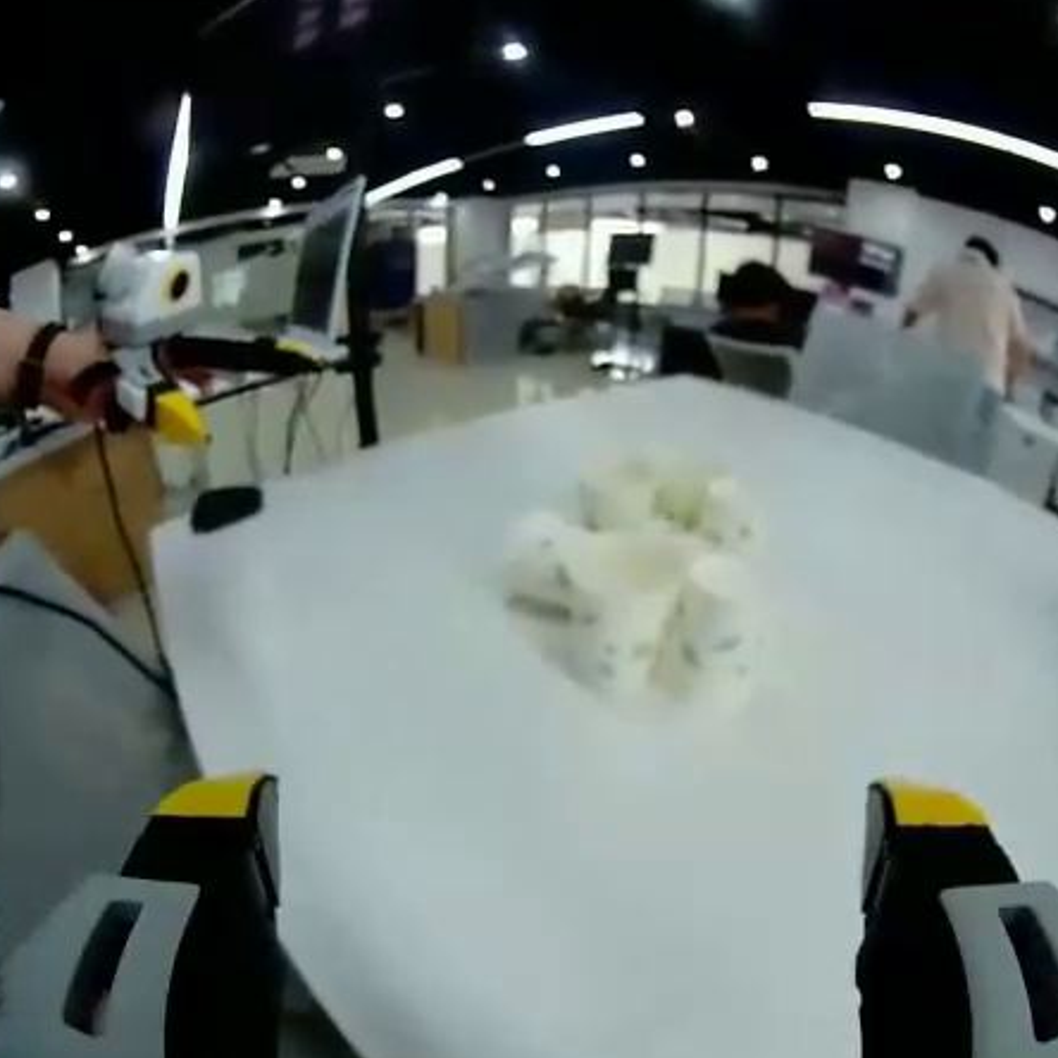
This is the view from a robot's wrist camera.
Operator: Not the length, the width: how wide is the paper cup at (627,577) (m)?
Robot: 0.058 meters
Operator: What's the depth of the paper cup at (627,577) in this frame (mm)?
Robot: 299 millimeters
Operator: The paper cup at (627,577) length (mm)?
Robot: 102 millimeters
